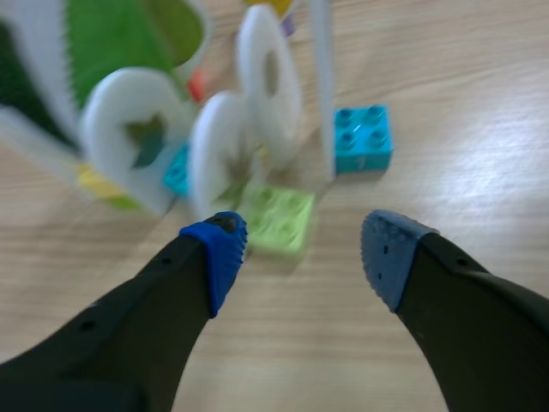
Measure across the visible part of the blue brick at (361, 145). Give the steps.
Real size ≈ 3.6 cm
Opposite edges: (359, 108), (364, 171)
Size in pixels = √((364 - 359)² + (171 - 108)²) = 63 px
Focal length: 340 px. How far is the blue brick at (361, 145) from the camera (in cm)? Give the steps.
Distance from the camera = focal length · real size / size in pixels = 340 · 3.6 / 63 = 19.4 cm
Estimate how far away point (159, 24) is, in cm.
18.8
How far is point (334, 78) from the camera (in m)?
0.232
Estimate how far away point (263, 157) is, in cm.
21.7
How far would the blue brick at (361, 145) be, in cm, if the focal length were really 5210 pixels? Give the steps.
Distance from the camera = focal length · real size / size in pixels = 5210 · 3.6 / 63 = 297.7 cm
